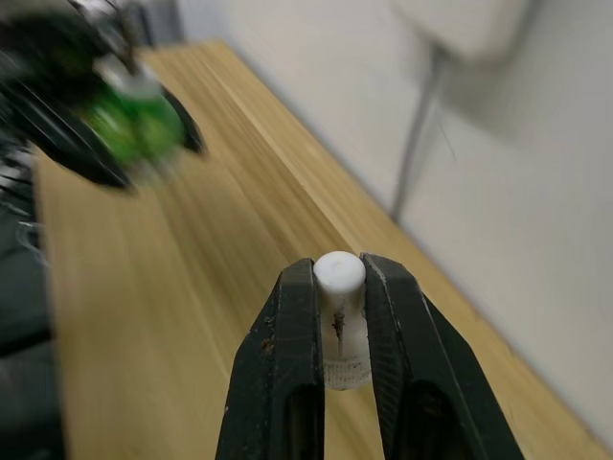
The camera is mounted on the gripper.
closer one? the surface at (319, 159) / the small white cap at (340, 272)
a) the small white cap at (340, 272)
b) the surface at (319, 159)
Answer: a)
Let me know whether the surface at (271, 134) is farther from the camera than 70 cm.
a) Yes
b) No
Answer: b)
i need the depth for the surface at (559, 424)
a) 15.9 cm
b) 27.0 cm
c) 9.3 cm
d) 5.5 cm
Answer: b)
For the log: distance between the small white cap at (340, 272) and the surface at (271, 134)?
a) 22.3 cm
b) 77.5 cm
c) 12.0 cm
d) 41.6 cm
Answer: d)
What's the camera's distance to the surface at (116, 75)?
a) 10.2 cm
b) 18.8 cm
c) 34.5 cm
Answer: b)
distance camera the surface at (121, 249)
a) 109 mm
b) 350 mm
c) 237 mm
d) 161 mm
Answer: b)
